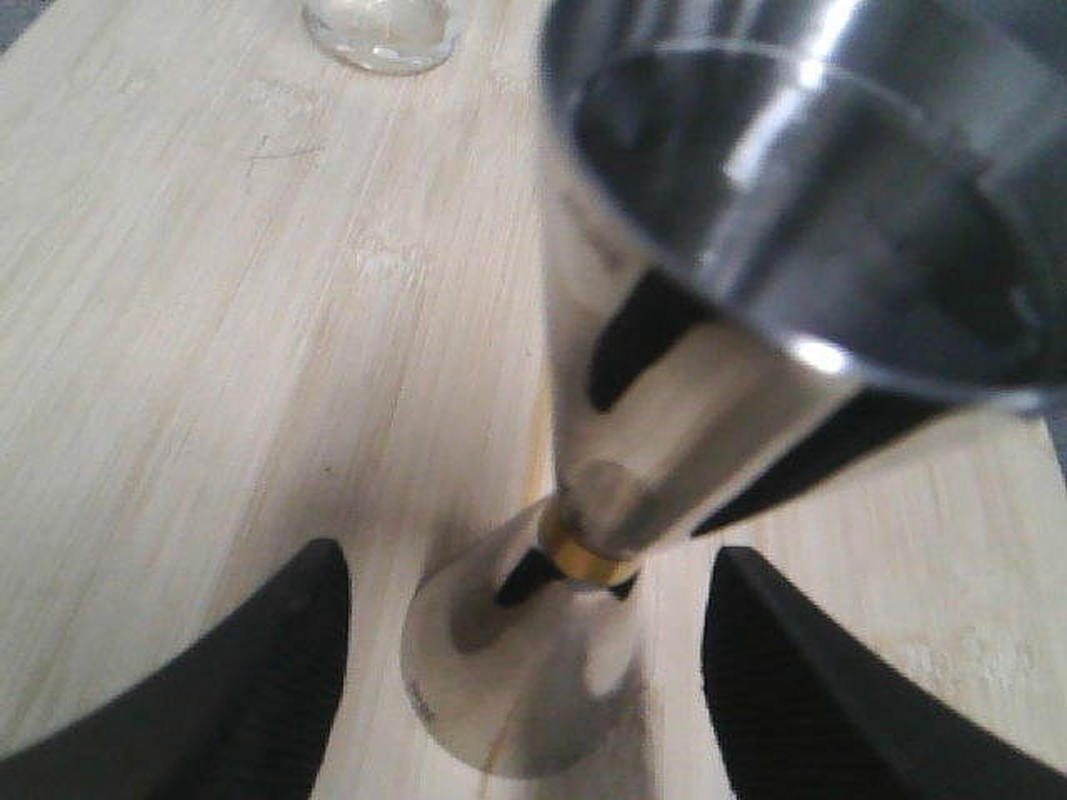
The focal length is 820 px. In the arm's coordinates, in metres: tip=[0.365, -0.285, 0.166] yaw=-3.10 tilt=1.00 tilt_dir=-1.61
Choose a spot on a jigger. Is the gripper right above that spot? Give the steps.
Jigger: at (806, 195)
Going straight down, the gripper lands at: (531, 599)
Gap right in the picture: about 0.019 m
Gap up in the picture: about 0.024 m
Picture right, in the arm's axes = (cos(yaw), sin(yaw)) = (cos(-3.10), sin(-3.10)) = (-0.999, -0.042)
Picture up, in the arm's axes = (-sin(yaw), cos(yaw)) = (0.042, -0.999)
Move = gap right * picture right + gap up * picture up = 0.019 * (-0.999, -0.042) + 0.024 * (0.042, -0.999) = (-0.018, -0.025) m
New position = tip + move = (0.365, -0.285) + (-0.018, -0.025) = (0.347, -0.310) m
Distance to move = sqrt((-0.018)^2 + (-0.025)^2) = 0.031 m
Lined up (within 0.02 m)? 0.031 >= 0.02, so no
